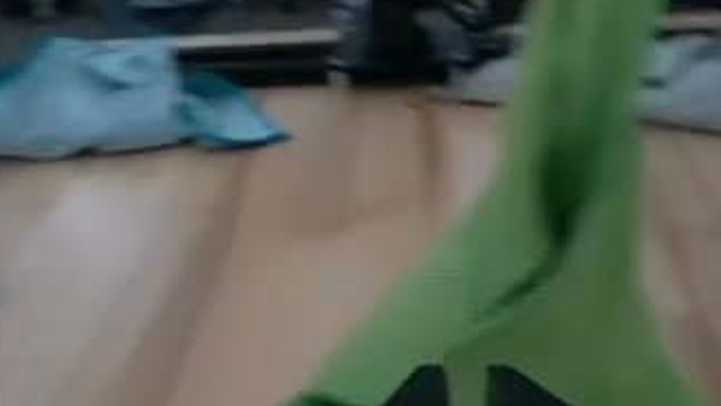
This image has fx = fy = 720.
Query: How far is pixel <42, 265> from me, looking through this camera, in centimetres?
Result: Around 43.8cm.
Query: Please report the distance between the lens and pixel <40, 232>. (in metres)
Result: The camera is 0.475m from pixel <40, 232>.
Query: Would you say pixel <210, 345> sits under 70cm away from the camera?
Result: Yes.
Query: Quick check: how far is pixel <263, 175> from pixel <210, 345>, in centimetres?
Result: Close to 19.0cm.
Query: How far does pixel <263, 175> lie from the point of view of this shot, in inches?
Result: Estimated at 20.5in.
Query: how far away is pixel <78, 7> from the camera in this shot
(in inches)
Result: About 170.0in.
